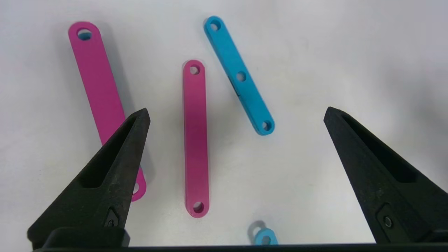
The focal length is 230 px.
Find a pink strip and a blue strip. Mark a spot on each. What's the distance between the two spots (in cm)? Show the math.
Pink strip: at (91, 56), depth ≈ 15.7 cm
Blue strip: at (218, 35), depth ≈ 19.6 cm
Offset in the image plane ≈ 9.4 cm
Depth offset = 19.6 - 15.7 = 3.9 cm
Distance = √(offset in the image plane² + depth offset²) = √(9.4² + 3.9²) = 10.2 cm
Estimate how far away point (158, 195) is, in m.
0.17
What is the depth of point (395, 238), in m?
0.07
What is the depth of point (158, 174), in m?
0.17
